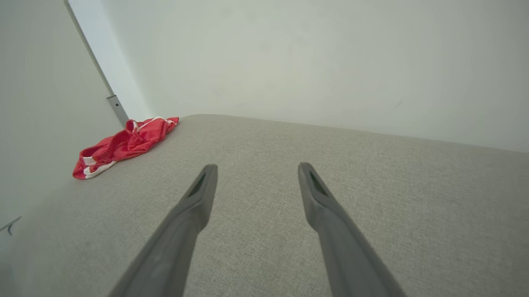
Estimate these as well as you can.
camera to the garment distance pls 42.4 centimetres
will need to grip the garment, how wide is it 6.5 centimetres
